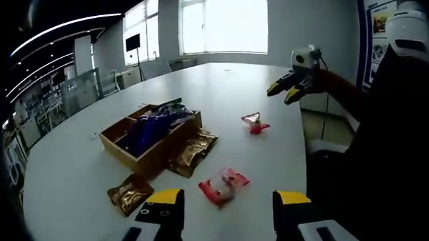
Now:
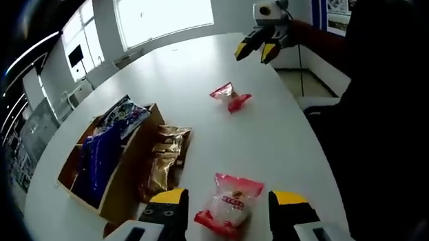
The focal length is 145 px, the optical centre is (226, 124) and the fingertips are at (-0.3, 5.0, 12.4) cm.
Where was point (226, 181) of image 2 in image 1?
[228, 170]
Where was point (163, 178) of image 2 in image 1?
[189, 159]
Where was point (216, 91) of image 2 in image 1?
[247, 116]
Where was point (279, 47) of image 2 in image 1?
[302, 93]
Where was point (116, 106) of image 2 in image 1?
[170, 102]
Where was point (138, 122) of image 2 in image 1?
[184, 119]
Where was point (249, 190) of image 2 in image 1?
[239, 180]
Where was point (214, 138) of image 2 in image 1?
[232, 147]
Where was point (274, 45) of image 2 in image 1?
[298, 91]
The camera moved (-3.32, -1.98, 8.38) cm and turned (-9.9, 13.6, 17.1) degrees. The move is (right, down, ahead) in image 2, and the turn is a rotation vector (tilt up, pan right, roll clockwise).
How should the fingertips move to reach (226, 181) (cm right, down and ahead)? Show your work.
In image 1: (228, 170)
Lens distortion: small
With the camera's turn undone = (228, 170) rotated by (9.9, -13.6, -17.1) degrees = (204, 147)
Parallax in y = 147 - 181 = -34 px
Pixels from centre = 147 - 124 = 23 px
Depth = (focal length × move down - pixels from centre × move ahead) / parallax = (145 × (-1.98) - 23 × 8.38) / (-34) = (-287.1 - 192.74) / (-34) = -479.84 / (-34) = 14.1 cm
Right of the camera ≈ 0.0 cm
Down from the camera ≈ 5.9 cm
From the fingertips = (right, down, depth) - fingertips = (0.0, 5.9, 14.1) - (-0.3, 5.0, 12.4) = (0.3, 0.9, 1.7) cm
Is that point where the fingertips would close? no
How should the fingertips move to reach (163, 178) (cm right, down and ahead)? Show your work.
In image 1: (189, 159)
Lens distortion: too large to triangulate
Depth ≈ 15.4 cm
Right of the camera ≈ -7.6 cm
Down from the camera ≈ 6.6 cm
From the fingertips = (right, down, depth) - fingertips = (-7.6, 6.6, 15.4) - (-0.3, 5.0, 12.4) = (-7.3, 1.6, 3.0) cm
Is that point where the fingertips would close? no
